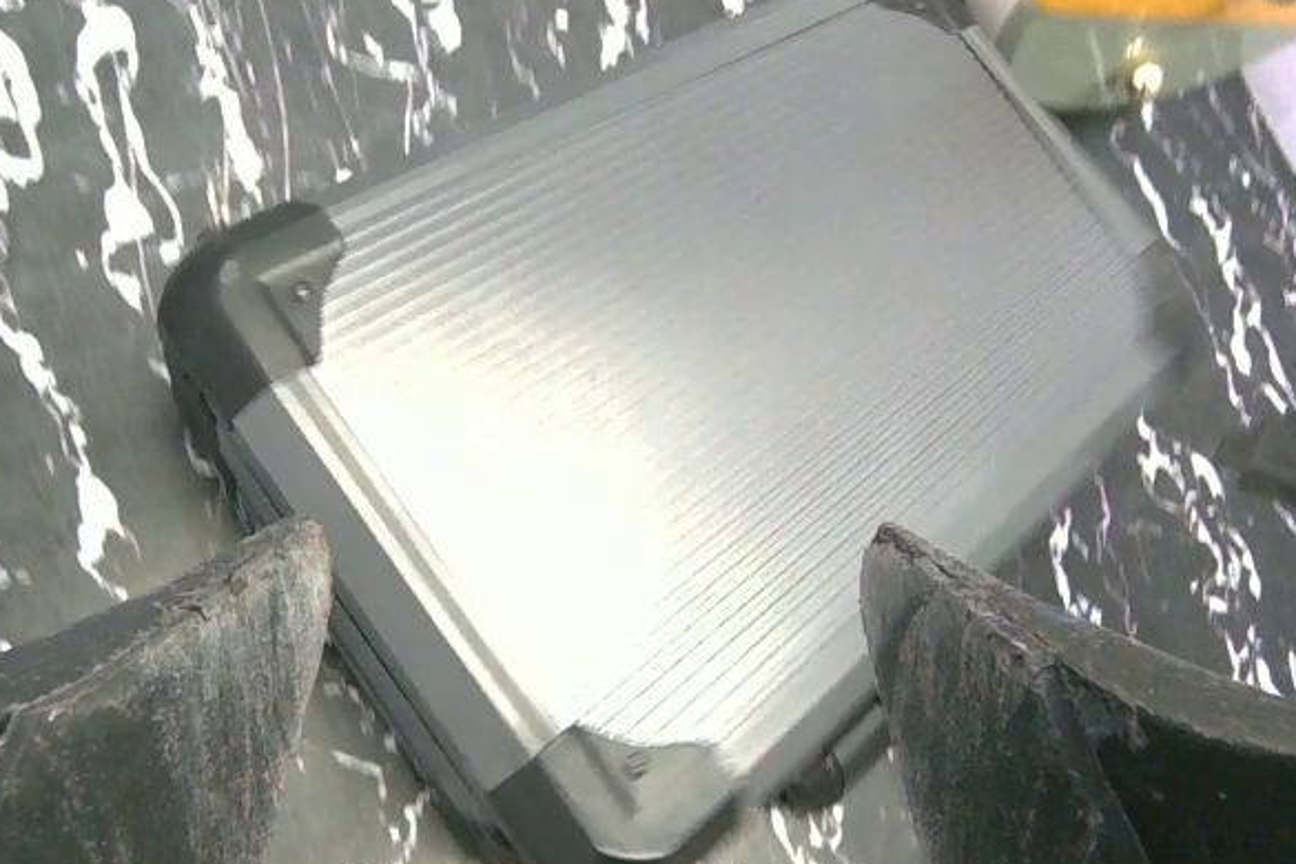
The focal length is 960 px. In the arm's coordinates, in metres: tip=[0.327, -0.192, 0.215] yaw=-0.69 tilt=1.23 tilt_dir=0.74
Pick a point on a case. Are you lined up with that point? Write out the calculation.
Case: at (725, 317)
Spot straight below the gripper: (441, 619)
Error right in the image ≈ 0.084 m
Error up in the image ≈ 0.098 m
Image right, in the arm's axes = (cos(yaw), sin(yaw)) = (cos(-0.69), sin(-0.69)) = (0.771, -0.637)
Image up, in the arm's axes = (-sin(yaw), cos(yaw)) = (0.637, 0.771)
Move = error right × image right + error up × image up = 0.084 × (0.771, -0.637) + 0.098 × (0.637, 0.771) = (0.127, 0.022) m
Goal = tip + move = (0.327, -0.192) + (0.127, 0.022) = (0.454, -0.170) m
Length of the move = √(0.127² + 0.022²) = 0.129 m
Lined up (within 0.02 m)? 0.129 ≥ 0.02, so no
